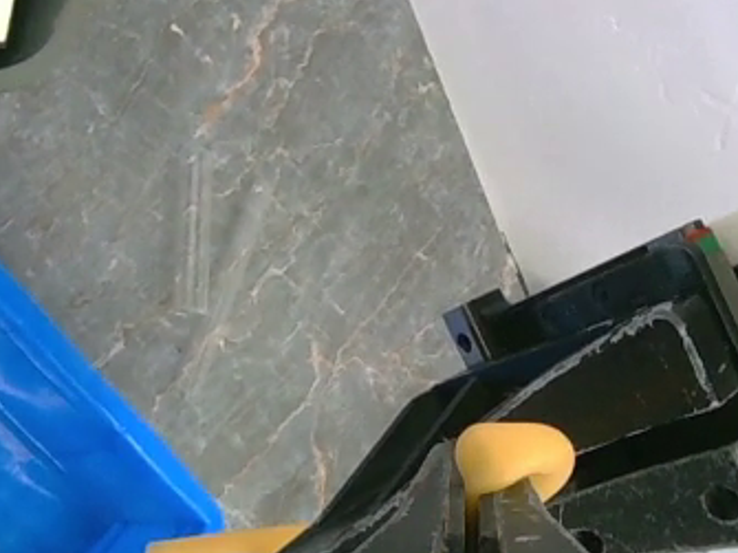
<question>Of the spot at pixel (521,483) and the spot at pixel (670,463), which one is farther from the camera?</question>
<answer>The spot at pixel (670,463).</answer>
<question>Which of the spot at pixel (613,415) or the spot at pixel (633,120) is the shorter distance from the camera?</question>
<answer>The spot at pixel (613,415).</answer>
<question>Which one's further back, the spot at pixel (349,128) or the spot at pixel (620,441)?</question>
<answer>The spot at pixel (349,128).</answer>
